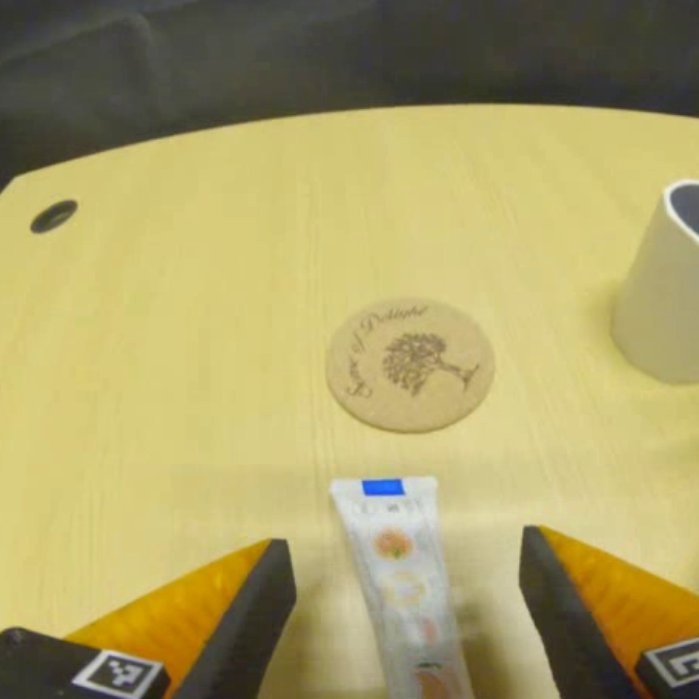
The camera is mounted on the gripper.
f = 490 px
[request] 200 millimeters of clearance, enough for the round cork coaster at (x=412, y=364)? Return a boolean.
[reply] true
[request] How far back from the lens is the white toothpaste tube at (x=384, y=507) in mm?
[reply] 207 millimeters
[request] Which of the white cup at (x=692, y=269) and the round cork coaster at (x=412, y=364) is at the greater distance from the camera?
[reply] the round cork coaster
[request] Measure the straight-line distance from the round cork coaster at (x=412, y=364) to the white toothpaste tube at (x=384, y=507). (Unit: mm)
[reply] 106 millimeters
